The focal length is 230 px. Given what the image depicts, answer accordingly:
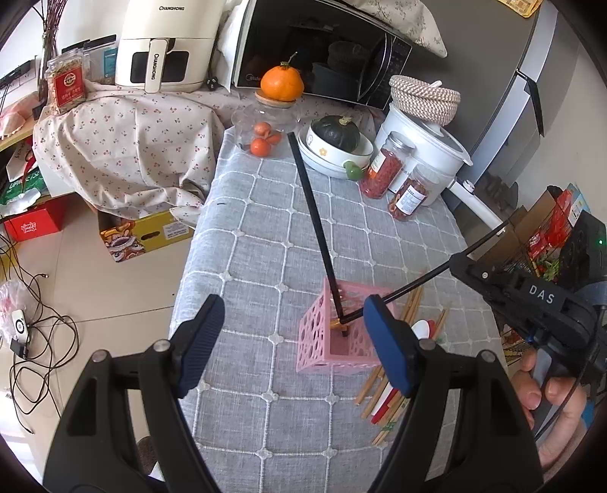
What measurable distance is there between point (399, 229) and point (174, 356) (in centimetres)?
45.7

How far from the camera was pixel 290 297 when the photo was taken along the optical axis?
0.950 ft

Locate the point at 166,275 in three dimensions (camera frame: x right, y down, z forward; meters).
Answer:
(-0.344, 0.101, 0.563)

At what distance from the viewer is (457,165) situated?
1.314ft

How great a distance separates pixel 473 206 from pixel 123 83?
34.11 inches

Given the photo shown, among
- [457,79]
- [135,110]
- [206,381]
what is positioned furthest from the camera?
[457,79]

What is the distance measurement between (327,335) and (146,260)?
59.5 centimetres

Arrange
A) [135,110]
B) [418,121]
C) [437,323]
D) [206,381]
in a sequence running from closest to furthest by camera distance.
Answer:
[206,381] → [437,323] → [135,110] → [418,121]

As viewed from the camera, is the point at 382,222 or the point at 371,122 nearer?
the point at 382,222

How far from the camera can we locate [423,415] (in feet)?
0.139

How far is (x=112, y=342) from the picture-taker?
402 mm

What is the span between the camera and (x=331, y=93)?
19.86 inches

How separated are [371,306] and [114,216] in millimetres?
637

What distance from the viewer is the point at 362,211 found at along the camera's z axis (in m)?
0.437

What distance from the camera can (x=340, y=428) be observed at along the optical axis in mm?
193

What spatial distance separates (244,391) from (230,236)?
0.202m

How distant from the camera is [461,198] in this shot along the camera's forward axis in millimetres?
463

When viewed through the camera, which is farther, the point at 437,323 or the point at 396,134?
the point at 396,134

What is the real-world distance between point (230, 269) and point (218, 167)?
253 millimetres

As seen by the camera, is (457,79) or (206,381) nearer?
(206,381)

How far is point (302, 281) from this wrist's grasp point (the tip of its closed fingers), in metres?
0.179

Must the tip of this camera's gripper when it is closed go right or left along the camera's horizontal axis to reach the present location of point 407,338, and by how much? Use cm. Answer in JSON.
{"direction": "right", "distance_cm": 4.4}

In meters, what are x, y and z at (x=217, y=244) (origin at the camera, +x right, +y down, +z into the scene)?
(-0.103, 0.008, 0.305)

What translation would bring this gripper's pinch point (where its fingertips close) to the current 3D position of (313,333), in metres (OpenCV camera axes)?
(0.019, 0.052, 0.069)

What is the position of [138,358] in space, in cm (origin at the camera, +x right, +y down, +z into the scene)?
(-5.5, 4.3, 6.1)

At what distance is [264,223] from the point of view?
0.351 meters

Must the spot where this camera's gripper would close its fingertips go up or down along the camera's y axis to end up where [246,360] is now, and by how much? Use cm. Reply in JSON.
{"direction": "down", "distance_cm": 9.7}
